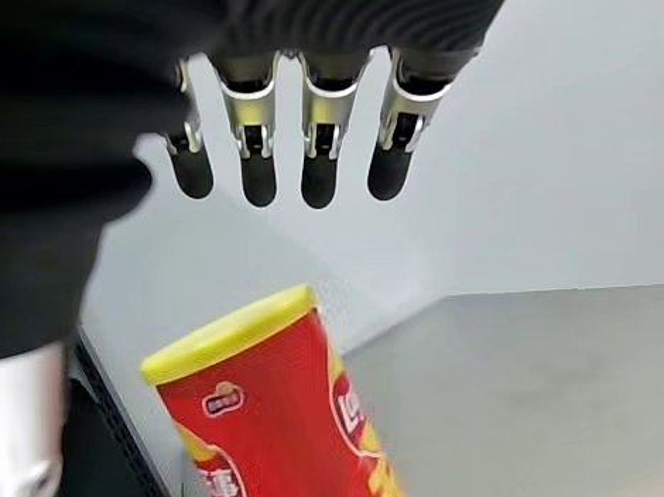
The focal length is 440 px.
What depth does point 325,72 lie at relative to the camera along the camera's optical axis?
128 millimetres

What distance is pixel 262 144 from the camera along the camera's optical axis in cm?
16.1

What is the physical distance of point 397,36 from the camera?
85 millimetres

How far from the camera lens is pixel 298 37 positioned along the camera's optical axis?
0.256 ft

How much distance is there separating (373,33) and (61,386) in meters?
0.081

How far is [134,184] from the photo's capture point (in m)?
0.058

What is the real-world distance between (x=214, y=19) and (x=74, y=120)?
0.022 m

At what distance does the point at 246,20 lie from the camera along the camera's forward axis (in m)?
0.069

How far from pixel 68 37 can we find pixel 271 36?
3.8 cm

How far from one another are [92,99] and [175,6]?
1.4 cm

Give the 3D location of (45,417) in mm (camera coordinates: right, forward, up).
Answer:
(-47, 68, -28)

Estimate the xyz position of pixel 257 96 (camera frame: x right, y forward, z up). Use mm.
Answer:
(-22, 136, 45)

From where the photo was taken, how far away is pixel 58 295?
0.194ft

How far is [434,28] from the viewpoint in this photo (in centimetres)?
8.6

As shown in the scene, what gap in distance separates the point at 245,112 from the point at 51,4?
0.101m

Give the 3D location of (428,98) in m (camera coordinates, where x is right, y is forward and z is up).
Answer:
(0.027, 0.132, 0.042)

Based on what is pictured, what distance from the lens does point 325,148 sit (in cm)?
16.7

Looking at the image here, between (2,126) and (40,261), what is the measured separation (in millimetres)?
17
